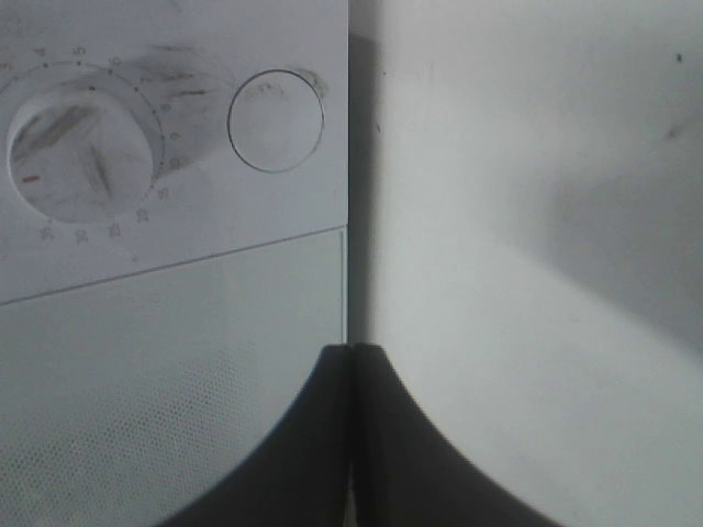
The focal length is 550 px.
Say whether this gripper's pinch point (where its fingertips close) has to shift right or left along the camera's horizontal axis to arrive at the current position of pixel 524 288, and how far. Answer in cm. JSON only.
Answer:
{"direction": "right", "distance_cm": 5.2}

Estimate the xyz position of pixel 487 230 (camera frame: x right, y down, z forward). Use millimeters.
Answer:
(44, -4, 176)

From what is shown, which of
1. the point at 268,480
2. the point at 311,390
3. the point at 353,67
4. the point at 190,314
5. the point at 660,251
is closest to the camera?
the point at 268,480

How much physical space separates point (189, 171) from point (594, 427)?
0.15 m

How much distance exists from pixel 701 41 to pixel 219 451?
22.9cm

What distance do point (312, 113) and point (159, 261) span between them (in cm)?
7.6

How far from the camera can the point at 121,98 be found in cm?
16.7

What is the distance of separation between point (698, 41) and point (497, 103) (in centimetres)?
5.8

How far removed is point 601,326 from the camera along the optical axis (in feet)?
0.47

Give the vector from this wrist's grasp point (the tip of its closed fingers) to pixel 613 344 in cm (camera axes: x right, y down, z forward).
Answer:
(6.7, -0.5, 2.1)

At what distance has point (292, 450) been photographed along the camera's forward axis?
0.08 metres

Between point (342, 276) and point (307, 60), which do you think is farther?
point (342, 276)

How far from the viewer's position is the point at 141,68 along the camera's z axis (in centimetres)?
16.6

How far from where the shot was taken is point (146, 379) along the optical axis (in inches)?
8.37

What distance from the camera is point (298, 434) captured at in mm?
81

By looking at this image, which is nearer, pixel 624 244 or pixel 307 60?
pixel 624 244

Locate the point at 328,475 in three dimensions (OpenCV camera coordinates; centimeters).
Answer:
(-0.3, 2.9, 7.0)

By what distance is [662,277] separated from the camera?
12.6 cm

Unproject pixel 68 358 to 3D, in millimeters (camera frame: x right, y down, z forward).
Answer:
(-99, 40, 194)

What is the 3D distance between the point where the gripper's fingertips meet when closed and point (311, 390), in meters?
0.03

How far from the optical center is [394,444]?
0.257ft

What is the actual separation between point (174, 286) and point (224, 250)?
0.072 ft

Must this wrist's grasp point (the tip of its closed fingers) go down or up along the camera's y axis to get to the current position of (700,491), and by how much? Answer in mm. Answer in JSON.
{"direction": "down", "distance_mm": 26}

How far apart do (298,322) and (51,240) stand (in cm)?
10.1

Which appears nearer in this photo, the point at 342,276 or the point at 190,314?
the point at 190,314

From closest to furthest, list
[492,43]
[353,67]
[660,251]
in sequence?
[660,251] < [492,43] < [353,67]

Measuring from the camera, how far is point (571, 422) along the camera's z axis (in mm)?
160
